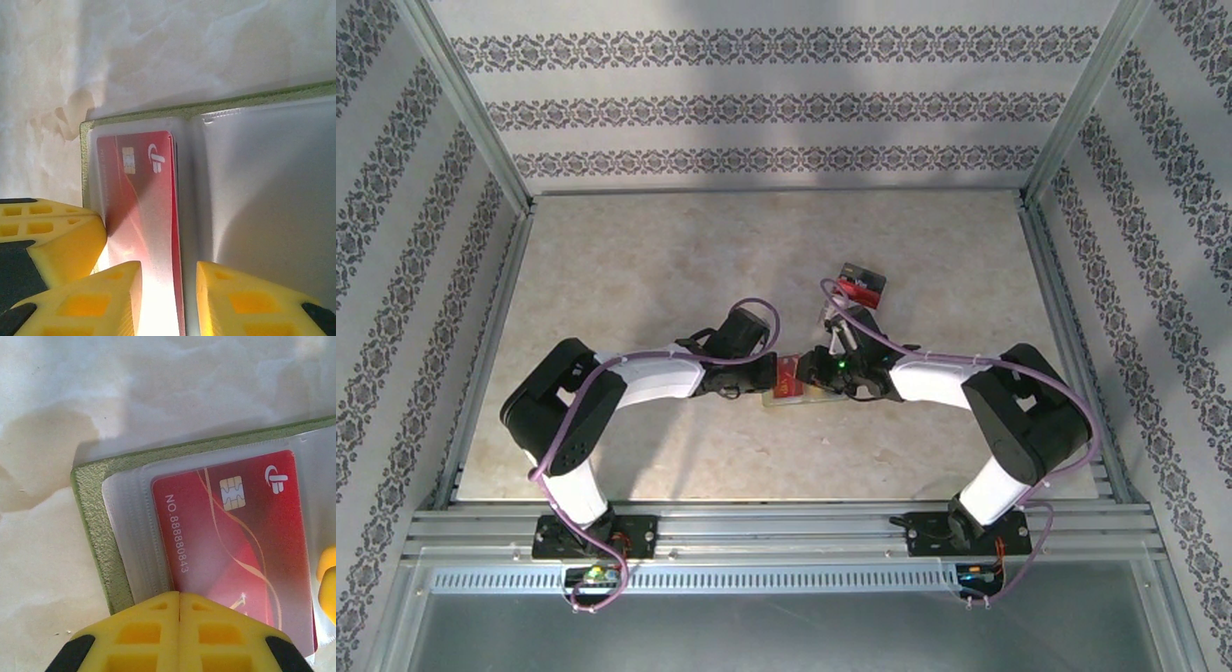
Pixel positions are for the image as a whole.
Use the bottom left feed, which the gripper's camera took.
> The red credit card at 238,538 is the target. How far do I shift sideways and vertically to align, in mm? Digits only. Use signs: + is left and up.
[-20, +19]
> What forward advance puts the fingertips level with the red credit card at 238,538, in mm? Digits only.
13
